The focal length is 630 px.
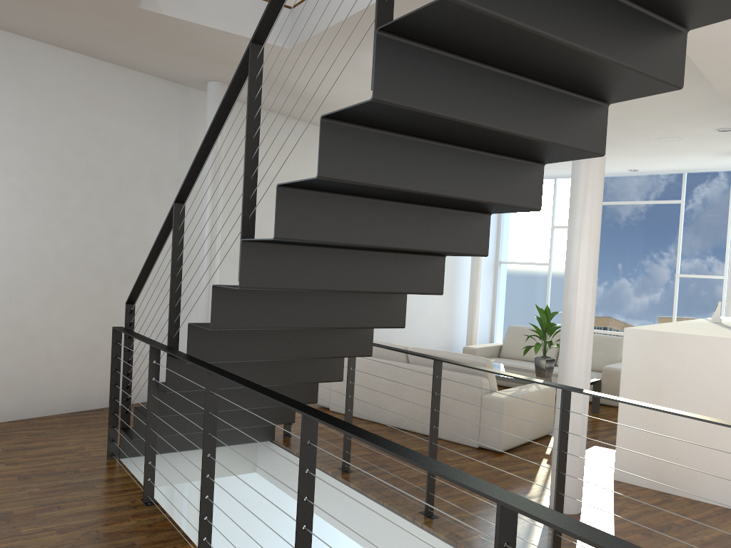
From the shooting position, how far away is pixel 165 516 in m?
2.60

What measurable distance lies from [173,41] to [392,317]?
2.33 meters

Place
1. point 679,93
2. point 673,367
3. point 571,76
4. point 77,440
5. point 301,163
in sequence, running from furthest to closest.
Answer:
point 301,163, point 679,93, point 77,440, point 673,367, point 571,76

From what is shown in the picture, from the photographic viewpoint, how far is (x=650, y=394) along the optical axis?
3.38 meters

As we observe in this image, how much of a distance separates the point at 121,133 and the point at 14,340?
1574mm

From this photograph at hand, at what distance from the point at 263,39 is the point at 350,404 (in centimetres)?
195

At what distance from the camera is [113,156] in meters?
4.41

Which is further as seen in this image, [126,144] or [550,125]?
[126,144]

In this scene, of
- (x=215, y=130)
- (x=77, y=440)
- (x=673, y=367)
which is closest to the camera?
(x=215, y=130)

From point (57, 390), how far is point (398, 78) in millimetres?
3616

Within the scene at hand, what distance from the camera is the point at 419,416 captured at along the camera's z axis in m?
4.25

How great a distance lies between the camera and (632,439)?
3438 millimetres

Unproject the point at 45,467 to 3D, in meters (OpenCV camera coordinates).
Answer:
(-1.61, 0.89, 3.18)

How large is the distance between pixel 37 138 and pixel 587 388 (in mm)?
3592

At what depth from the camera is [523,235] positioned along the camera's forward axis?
8.62 metres

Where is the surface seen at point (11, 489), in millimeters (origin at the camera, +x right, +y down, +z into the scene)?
(-1602, 901, 2860)

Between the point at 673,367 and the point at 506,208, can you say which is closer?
the point at 506,208

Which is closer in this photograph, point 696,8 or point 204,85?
point 696,8

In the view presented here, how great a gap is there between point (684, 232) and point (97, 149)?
20.7 feet

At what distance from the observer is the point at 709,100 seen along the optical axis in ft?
14.6

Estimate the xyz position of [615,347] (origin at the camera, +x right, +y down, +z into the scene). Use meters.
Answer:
(2.40, 0.55, 6.08)

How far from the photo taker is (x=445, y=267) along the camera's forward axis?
783 centimetres

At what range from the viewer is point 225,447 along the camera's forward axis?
3986 millimetres
